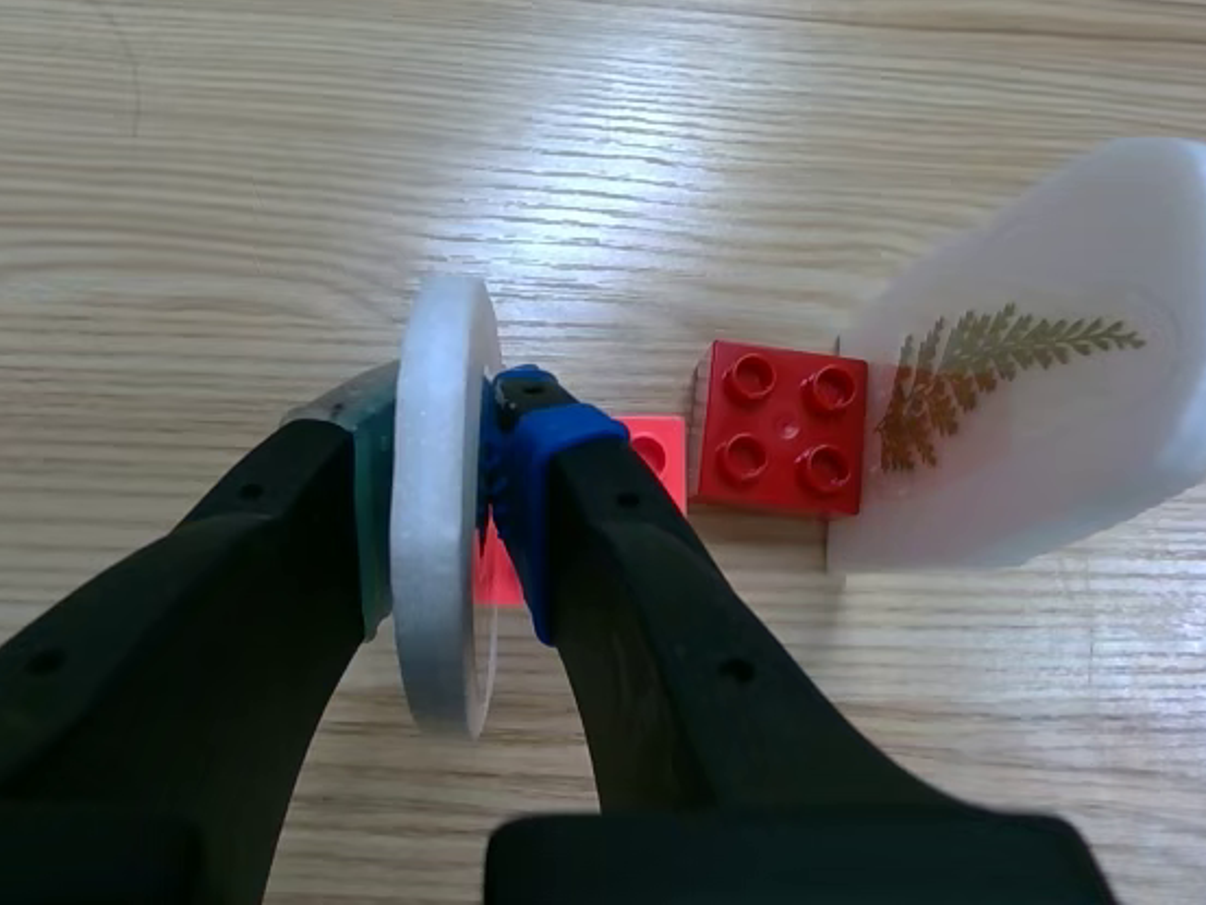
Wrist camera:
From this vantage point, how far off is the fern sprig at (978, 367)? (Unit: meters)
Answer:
roughly 0.130m
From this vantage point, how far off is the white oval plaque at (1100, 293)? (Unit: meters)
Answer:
roughly 0.106m
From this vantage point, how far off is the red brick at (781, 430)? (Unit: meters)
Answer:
roughly 0.173m
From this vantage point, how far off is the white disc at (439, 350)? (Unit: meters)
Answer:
roughly 0.100m
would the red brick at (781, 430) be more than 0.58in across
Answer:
yes
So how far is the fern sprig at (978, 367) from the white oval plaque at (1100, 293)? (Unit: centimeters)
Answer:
roughly 2.6cm
